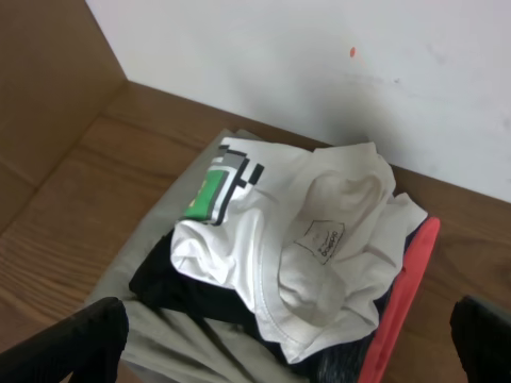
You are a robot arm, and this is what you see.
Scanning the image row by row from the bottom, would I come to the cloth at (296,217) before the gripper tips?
No.

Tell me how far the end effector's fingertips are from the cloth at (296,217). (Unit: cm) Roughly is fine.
My estimate: 26 cm.

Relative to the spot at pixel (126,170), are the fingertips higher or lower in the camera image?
In the camera image, the fingertips appear lower than the spot at pixel (126,170).

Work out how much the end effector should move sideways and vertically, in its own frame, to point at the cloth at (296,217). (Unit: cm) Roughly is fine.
Move 1 cm to the right and 11 cm down.

